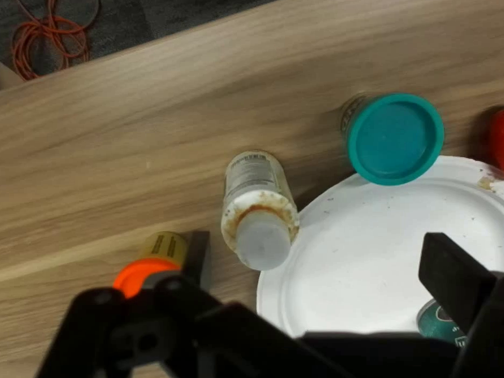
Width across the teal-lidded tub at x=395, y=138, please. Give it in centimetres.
around 5.1 cm

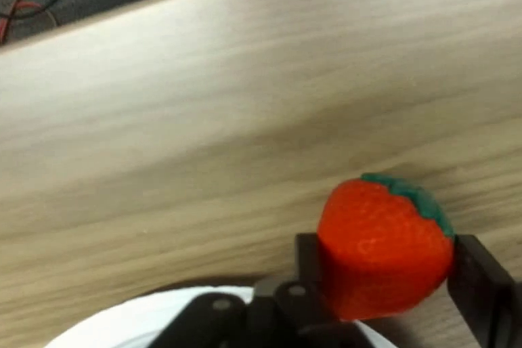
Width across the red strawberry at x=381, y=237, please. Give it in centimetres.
around 4.2 cm

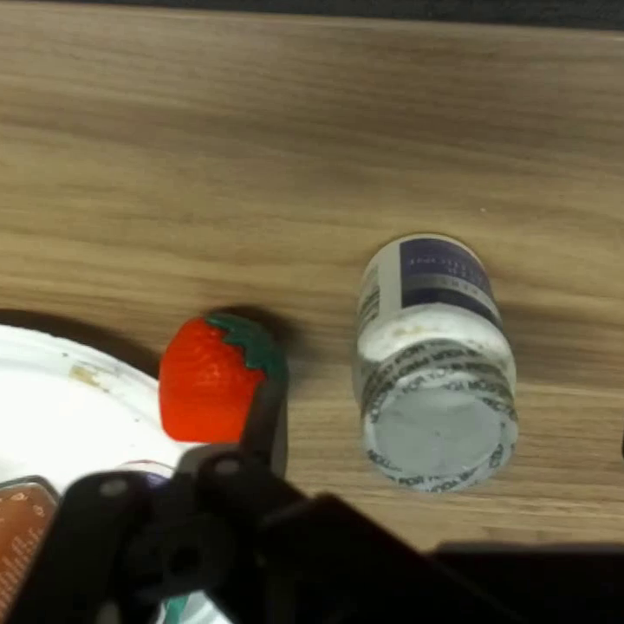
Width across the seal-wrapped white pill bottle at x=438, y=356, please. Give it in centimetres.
around 4.4 cm

